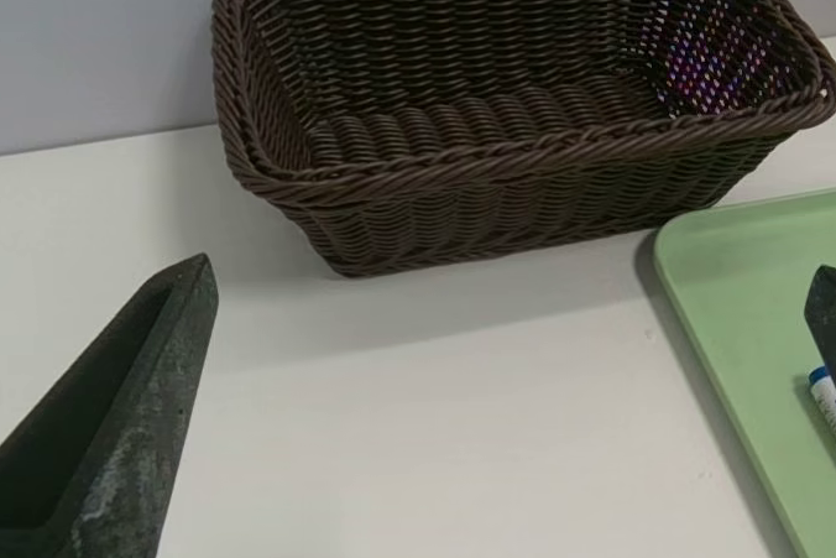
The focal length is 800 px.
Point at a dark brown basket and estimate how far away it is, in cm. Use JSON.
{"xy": [506, 90], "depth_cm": 52.7}
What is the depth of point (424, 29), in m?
0.49
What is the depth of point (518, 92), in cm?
52.7
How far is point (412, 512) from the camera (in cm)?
35.0
